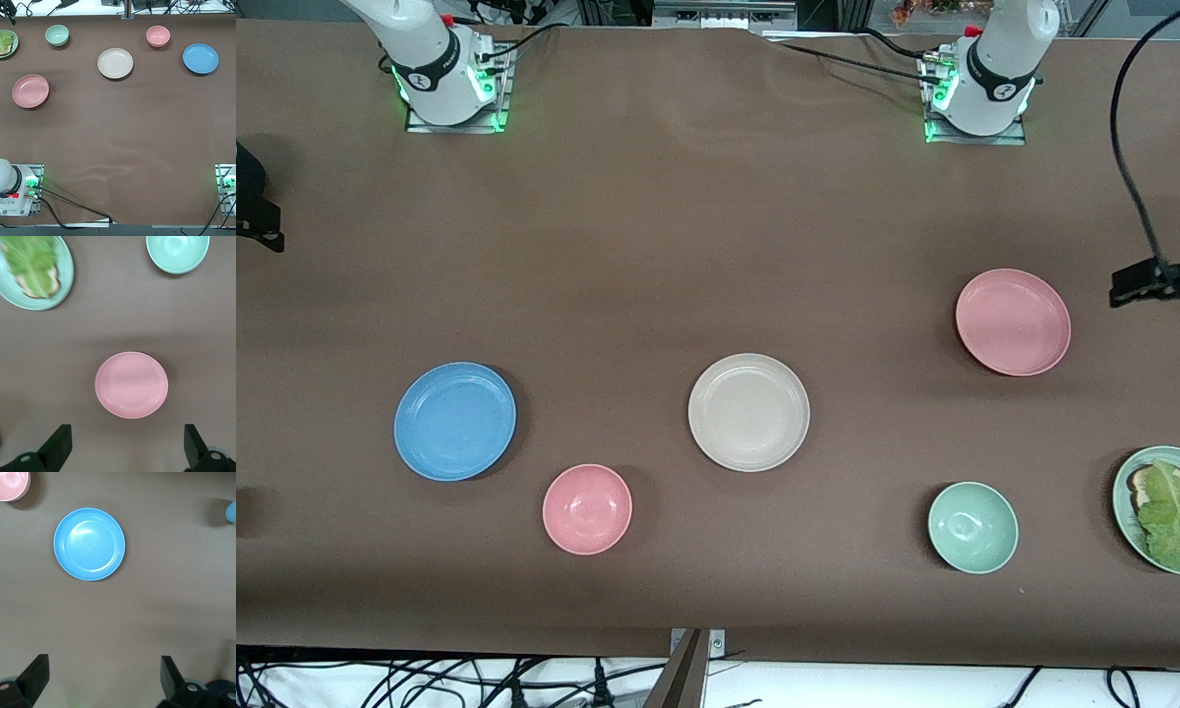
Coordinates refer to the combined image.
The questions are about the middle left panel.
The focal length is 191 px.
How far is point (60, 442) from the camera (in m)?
0.129
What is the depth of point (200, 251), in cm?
42.9
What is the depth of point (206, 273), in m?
0.463
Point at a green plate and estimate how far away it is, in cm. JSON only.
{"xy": [66, 270], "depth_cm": 45.4}
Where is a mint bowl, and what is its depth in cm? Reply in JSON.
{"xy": [177, 253], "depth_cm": 44.6}
